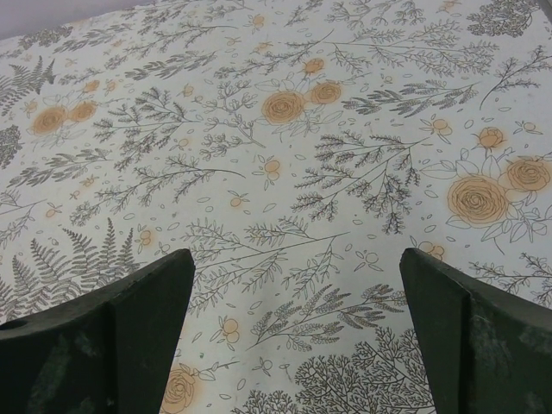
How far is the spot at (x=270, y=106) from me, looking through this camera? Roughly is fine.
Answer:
34 cm
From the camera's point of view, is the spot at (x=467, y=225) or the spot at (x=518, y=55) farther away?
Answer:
The spot at (x=518, y=55)
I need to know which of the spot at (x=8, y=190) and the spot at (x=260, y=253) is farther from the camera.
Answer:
The spot at (x=8, y=190)
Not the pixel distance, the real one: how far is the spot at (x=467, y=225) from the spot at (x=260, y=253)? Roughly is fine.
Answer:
14 cm
